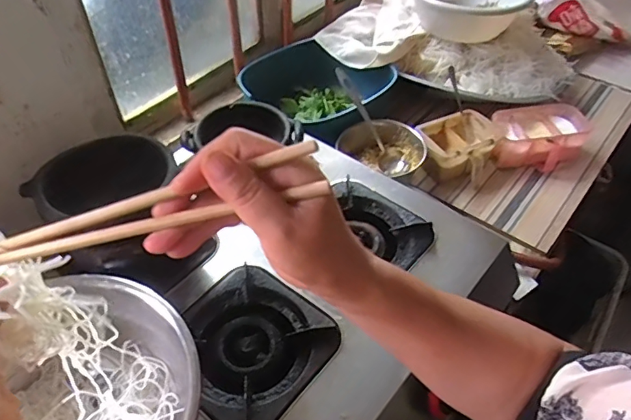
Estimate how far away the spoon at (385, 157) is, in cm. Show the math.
Edges: (341, 68), (392, 176)
Actual size across the line of sight: about 22.2 cm
Size in the image = sqrt((392 - 341)^2 + (176 - 68)^2) = 119 px
Focal length: about 480 px
Distance = focal length * actual size / size in the image = 480 * 22.2 / 119 = 89.5 cm
